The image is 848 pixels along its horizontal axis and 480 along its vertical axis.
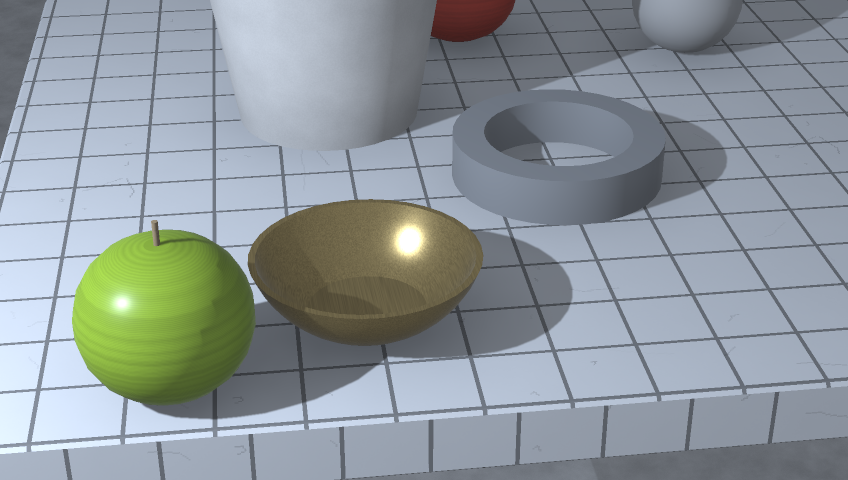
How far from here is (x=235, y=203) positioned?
71.3cm

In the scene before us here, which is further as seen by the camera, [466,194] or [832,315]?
[466,194]

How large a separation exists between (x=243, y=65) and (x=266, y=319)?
0.183 meters

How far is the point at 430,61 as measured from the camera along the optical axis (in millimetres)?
870

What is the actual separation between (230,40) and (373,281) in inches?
7.16

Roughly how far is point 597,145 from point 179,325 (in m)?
0.309

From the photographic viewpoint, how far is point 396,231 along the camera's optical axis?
64.8 centimetres

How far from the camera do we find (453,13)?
86.0 cm

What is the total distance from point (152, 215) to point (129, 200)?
21 millimetres

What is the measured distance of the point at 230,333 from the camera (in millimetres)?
543

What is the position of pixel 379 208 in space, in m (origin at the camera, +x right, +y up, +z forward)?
(-0.020, 0.014, 0.649)

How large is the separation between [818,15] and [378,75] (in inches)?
13.66

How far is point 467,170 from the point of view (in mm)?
709

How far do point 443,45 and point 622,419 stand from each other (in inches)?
14.93

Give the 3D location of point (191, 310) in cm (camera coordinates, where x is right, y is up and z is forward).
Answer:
(-8.7, -2.6, 53.1)

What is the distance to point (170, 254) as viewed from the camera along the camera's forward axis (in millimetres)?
541

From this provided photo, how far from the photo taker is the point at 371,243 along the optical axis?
0.649 m

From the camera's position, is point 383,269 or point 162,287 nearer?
point 162,287

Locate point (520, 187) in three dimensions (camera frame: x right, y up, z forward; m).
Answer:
(0.047, 0.025, 0.688)

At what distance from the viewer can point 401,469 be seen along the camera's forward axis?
572 millimetres

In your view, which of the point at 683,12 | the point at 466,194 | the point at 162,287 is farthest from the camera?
the point at 683,12

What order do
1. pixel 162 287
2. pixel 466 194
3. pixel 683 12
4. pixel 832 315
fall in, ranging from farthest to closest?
pixel 683 12 → pixel 466 194 → pixel 832 315 → pixel 162 287
